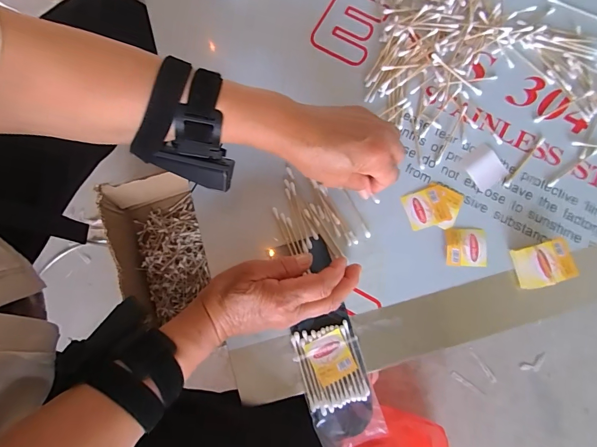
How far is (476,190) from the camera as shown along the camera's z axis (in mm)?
396

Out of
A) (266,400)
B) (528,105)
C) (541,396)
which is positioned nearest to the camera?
(266,400)

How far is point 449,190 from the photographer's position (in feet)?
1.296

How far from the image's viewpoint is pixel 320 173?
1.037 feet

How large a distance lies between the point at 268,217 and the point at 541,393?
0.760 m

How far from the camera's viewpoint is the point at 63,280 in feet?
2.608

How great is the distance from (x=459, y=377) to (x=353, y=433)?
0.549 metres

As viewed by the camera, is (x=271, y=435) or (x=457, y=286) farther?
(x=457, y=286)

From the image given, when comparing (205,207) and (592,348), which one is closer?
(205,207)

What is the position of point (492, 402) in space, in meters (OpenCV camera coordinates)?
(0.416, 0.386, 0.782)

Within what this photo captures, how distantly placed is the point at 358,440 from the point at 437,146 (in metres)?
0.314

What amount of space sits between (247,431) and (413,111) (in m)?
0.370

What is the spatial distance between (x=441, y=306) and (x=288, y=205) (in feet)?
0.620

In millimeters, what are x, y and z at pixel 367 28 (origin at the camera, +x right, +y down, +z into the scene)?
(82, -230, 429)

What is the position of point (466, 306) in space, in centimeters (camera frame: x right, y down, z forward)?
(17.1, 8.5, 37.2)

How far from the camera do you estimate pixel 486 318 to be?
36.9cm

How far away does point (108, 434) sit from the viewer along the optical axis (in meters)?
0.248

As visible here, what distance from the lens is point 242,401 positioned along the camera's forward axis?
0.357 metres

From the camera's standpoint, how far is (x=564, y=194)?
394 mm

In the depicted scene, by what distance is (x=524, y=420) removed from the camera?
30.56 inches

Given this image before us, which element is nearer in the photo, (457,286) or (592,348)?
(457,286)

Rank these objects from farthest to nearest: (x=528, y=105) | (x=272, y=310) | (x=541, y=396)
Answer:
1. (x=541, y=396)
2. (x=528, y=105)
3. (x=272, y=310)

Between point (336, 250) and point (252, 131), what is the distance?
0.155 metres
